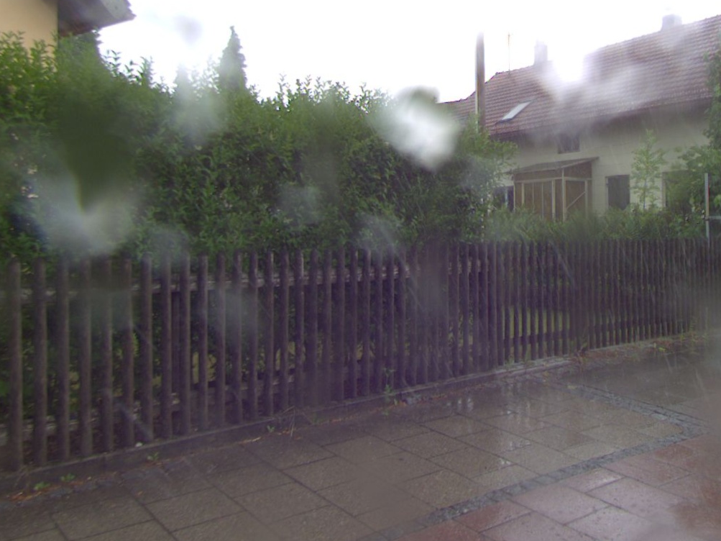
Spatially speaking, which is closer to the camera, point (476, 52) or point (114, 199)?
point (114, 199)

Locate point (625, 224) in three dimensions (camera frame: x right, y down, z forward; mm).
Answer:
(3732, -621, 9761)

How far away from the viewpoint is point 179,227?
440 cm

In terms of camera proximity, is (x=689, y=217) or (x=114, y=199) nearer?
(x=114, y=199)

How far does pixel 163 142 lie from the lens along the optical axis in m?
4.26

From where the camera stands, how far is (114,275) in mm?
4152

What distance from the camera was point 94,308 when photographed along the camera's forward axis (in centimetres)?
410

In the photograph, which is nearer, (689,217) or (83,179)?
(83,179)

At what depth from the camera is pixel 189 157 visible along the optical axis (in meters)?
4.41

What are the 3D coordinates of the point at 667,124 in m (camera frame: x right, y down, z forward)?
(8.06, -3.66, 17.84)

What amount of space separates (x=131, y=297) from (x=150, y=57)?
1380 mm

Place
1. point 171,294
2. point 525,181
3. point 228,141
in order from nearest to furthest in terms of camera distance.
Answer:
1. point 171,294
2. point 228,141
3. point 525,181

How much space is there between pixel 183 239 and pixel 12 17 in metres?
5.59

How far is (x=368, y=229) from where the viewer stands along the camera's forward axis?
5134mm

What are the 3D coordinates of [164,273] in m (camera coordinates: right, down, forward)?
(-1.15, 0.00, 4.38)

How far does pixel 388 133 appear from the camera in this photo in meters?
5.35

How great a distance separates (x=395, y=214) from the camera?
5.46 metres

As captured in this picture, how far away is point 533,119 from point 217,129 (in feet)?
60.5

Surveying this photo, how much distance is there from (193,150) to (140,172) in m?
0.33

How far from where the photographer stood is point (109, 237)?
163 inches

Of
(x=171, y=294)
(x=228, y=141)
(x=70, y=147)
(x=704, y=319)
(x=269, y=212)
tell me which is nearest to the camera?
(x=70, y=147)

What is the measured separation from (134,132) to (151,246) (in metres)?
0.65

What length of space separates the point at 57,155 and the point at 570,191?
17298mm
